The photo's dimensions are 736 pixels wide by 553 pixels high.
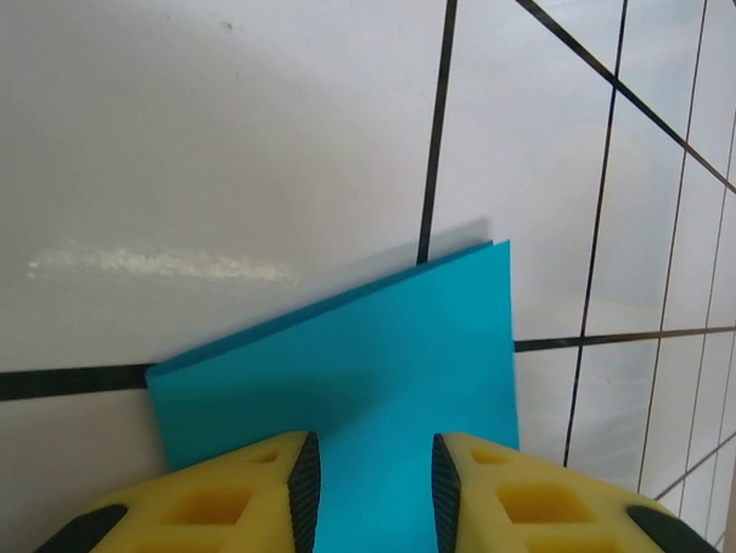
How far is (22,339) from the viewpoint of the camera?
64 mm

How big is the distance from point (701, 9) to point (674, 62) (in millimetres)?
47

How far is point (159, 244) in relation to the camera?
0.246 ft

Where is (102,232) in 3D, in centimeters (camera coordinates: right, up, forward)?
(-3.8, 0.6, 6.9)

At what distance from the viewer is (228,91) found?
80mm

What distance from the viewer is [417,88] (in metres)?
0.110

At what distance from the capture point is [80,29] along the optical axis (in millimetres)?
65

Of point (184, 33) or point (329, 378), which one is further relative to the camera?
point (329, 378)

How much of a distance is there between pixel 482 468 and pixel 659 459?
26.9cm

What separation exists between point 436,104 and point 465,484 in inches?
3.33

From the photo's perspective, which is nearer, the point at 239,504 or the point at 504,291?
the point at 239,504

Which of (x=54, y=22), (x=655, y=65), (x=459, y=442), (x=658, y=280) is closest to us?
(x=54, y=22)

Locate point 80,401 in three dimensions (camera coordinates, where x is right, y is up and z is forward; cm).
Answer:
(-4.2, -1.8, 7.0)

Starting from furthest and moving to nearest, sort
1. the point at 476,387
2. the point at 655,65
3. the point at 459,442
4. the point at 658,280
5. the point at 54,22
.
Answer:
1. the point at 658,280
2. the point at 655,65
3. the point at 476,387
4. the point at 459,442
5. the point at 54,22

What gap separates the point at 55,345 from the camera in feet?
0.219

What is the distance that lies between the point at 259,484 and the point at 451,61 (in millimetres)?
102

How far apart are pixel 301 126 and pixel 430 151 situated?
37 millimetres

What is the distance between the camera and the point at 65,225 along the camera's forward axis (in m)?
0.066

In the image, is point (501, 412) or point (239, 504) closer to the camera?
point (239, 504)

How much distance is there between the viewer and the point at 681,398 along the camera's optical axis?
300 mm

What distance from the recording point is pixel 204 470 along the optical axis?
74 millimetres

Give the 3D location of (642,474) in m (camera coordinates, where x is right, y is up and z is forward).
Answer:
(0.151, -0.108, 0.260)
